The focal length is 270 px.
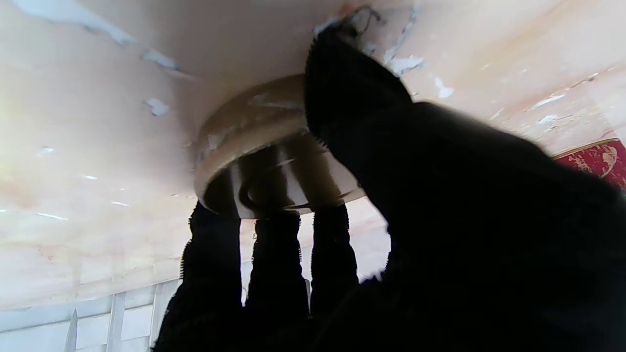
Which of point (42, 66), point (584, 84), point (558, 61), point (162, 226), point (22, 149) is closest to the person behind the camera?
point (42, 66)

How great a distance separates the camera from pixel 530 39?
0.090 meters

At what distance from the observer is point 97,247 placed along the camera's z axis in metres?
0.184

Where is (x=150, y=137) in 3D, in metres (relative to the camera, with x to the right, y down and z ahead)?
(-0.056, -0.012, 0.089)

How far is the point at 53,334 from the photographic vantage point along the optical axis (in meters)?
0.418

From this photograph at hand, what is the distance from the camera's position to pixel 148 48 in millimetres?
61

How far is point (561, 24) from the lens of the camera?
0.284ft

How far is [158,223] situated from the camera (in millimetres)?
168

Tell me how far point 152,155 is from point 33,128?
31 millimetres

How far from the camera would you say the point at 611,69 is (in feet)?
0.404

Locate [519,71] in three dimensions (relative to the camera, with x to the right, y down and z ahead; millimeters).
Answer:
(80, -40, 105)

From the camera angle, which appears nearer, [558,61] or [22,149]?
[22,149]

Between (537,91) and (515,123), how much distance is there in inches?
1.31

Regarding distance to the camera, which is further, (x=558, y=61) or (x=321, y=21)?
(x=558, y=61)

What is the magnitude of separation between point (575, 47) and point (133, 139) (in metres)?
0.163

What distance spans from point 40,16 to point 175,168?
0.226 feet

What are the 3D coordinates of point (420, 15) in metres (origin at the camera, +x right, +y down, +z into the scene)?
(0.027, -0.041, 0.070)

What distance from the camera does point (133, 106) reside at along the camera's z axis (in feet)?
0.245

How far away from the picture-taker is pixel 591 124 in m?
0.198

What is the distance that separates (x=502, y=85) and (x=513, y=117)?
44 mm

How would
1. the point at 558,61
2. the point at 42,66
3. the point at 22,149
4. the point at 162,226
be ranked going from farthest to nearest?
the point at 162,226 → the point at 558,61 → the point at 22,149 → the point at 42,66

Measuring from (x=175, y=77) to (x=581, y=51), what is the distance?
14.8 cm
